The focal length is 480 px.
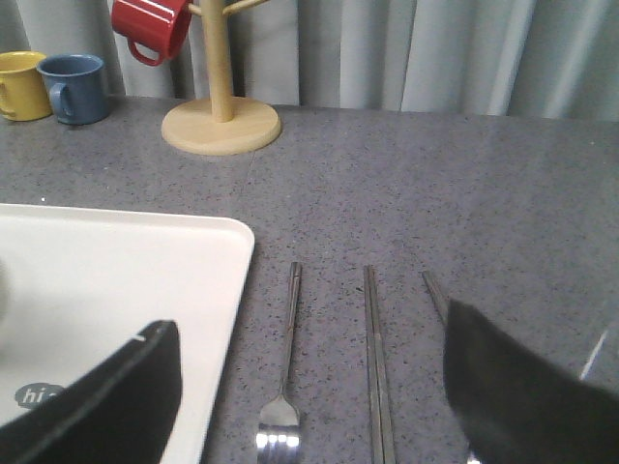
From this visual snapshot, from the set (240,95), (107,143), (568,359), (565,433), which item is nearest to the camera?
(565,433)

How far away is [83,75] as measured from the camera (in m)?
0.572

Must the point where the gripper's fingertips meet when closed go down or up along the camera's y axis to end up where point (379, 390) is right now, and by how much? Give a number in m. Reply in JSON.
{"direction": "down", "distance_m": 0.079}

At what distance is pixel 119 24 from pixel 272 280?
337 mm

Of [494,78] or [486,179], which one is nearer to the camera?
[486,179]

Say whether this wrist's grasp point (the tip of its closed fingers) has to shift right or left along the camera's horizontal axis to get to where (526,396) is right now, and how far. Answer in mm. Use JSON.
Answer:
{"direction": "right", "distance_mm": 33}

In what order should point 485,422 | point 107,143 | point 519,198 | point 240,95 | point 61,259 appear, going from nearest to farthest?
1. point 485,422
2. point 61,259
3. point 519,198
4. point 107,143
5. point 240,95

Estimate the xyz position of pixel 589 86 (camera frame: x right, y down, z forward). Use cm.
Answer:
(37.7, -17.9, 64.1)

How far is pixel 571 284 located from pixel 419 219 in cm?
13.8

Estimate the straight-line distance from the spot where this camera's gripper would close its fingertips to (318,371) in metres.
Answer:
0.219

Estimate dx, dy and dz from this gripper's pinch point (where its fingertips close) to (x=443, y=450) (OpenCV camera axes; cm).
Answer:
(7.8, 10.4, 16.7)

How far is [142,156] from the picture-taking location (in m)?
0.546

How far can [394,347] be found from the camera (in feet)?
1.120

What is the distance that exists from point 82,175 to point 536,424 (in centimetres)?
51.8

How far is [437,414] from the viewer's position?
302mm

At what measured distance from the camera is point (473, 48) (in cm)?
62.6

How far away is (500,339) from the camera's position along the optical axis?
96mm

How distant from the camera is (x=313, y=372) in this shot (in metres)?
0.323

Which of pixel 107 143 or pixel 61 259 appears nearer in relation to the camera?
pixel 61 259

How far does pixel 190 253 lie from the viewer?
1.351 ft

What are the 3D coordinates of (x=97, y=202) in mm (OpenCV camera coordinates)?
(-205, -18, 470)

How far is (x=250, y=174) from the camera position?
52.2 centimetres

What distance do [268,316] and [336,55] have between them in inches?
16.50

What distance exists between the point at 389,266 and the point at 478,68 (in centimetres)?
36.8

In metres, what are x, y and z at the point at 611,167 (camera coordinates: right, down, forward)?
(0.349, -0.061, 0.550)

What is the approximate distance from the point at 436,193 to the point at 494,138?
0.161 meters
